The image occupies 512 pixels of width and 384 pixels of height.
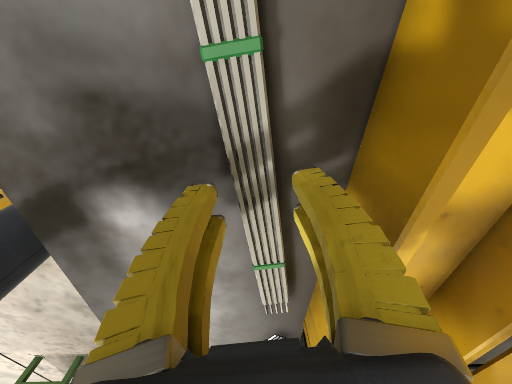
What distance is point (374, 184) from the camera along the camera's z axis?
0.13 meters

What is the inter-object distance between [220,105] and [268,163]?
4.9cm

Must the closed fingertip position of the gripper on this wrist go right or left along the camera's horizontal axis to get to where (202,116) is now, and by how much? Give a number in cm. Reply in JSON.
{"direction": "left", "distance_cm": 3.9}

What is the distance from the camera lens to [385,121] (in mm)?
122

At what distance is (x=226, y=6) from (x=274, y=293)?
245 mm

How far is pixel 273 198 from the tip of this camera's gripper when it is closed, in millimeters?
15

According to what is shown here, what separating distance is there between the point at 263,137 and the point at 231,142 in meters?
0.02

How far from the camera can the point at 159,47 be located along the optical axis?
117mm

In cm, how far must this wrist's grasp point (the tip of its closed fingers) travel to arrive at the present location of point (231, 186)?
3.3

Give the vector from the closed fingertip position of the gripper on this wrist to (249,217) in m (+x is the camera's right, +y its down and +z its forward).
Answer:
(-0.006, 0.014, 0.025)

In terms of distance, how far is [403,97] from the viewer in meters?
0.11

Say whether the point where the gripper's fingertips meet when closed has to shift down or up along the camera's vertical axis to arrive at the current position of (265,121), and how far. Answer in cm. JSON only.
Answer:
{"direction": "up", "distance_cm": 5.4}

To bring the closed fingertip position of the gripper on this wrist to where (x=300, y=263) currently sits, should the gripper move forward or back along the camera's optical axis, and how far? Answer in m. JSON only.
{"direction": "forward", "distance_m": 0.076}

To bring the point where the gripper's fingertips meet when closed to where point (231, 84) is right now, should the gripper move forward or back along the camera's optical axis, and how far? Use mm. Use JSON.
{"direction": "back", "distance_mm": 34}

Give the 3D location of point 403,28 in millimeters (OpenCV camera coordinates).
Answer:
(84, -94, 109)

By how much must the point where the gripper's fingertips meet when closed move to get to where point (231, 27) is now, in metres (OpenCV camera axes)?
(-0.013, -0.094, -0.048)

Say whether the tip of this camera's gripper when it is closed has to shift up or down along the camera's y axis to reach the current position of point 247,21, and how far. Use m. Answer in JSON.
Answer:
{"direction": "up", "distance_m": 0.097}

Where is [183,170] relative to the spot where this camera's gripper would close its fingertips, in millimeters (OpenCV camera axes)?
(-61, -27, 12)

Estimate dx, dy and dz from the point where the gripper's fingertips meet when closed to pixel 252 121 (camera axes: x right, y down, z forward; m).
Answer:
(-0.003, -0.054, -0.025)

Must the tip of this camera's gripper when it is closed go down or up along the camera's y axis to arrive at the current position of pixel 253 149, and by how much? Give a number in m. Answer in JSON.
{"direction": "up", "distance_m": 0.039}
